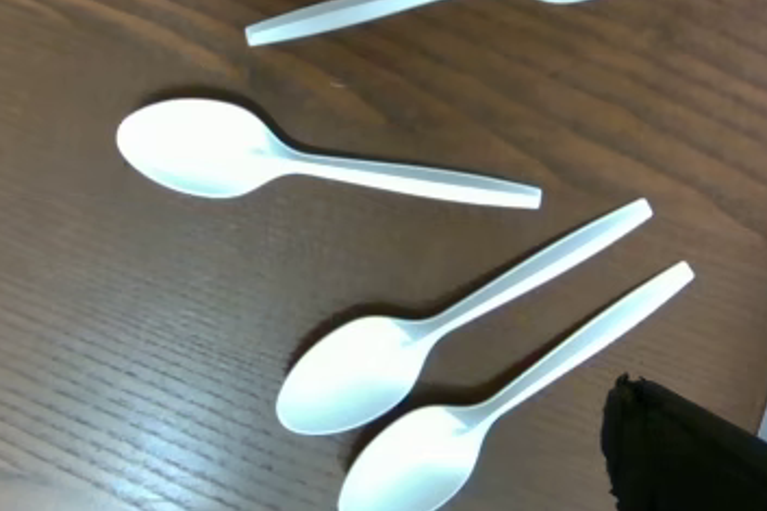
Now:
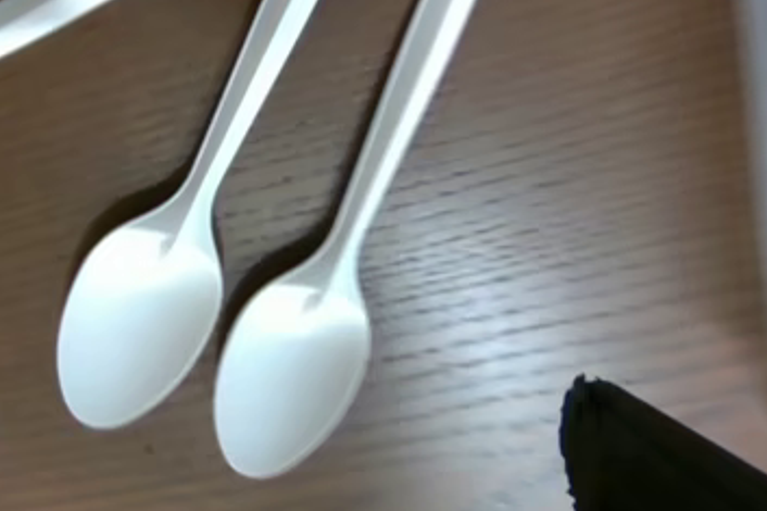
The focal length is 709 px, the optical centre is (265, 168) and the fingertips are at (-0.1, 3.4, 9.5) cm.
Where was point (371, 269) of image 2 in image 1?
[494, 436]
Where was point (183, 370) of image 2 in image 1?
[355, 425]
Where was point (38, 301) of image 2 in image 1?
[292, 328]
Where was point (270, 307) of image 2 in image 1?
[429, 419]
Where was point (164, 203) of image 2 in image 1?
[416, 320]
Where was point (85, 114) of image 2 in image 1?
[403, 246]
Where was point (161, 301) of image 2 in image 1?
[375, 375]
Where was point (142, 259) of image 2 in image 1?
[383, 343]
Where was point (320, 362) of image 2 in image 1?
[434, 473]
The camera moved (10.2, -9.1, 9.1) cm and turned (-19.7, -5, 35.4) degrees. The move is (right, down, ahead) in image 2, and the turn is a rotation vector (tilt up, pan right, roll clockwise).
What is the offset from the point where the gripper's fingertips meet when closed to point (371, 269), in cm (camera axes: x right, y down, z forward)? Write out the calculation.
Match in image 1: (494, 436)
Lens distortion: small
Corrected for the turn = (494, 436) rotated by (19.7, 5, -35.4) degrees = (595, 2)
Disparity in y = 2 - 269 = -267 px
Pixels from centre = 2 - 168 = -166 px
Depth = (focal length × move down - pixels from centre × move ahead) / disparity = (709 × (-9.1) - (-166) × 9.1) / (-267) = (-6451.9 - (-1510.6)) / (-267) = -4941.3 / (-267) = 18.5 cm
Right of the camera = (x - centre x) × depth / focal length = (371 - 265) × 18.5 / 709 = 2.8 cm
Down from the camera = (y - centre y) × depth / focal length = (269 - 168) × 18.5 / 709 = 2.6 cm
Offset = (right, down, depth) - fingertips = (2.8, 2.6, 18.5) - (-0.1, 3.4, 9.5) = (2.9, -0.8, 9.0) cm
Between the fingers? no
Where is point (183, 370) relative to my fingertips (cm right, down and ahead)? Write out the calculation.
Match in image 1: (355, 425)
Lens distortion: small
Corrected for the turn = (355, 425) rotated by (19.7, 5, -35.4) degrees = (468, 74)
Disparity in y = 74 - 370 = -296 px
Pixels from centre = 74 - 168 = -94 px
Depth = (focal length × move down - pixels from centre × move ahead) / disparity = (709 × (-9.1) - (-94) × 9.1) / (-296) = (-6451.9 - (-855.4)) / (-296) = -5596.5 / (-296) = 18.9 cm
Right of the camera = (x - centre x) × depth / focal length = (183 - 265) × 18.9 / 709 = -2.2 cm
Down from the camera = (y - centre y) × depth / focal length = (370 - 168) × 18.9 / 709 = 5.4 cm
Offset = (right, down, depth) - fingertips = (-2.2, 5.4, 18.9) - (-0.1, 3.4, 9.5) = (-2.1, 2.0, 9.4) cm
Between the fingers? no
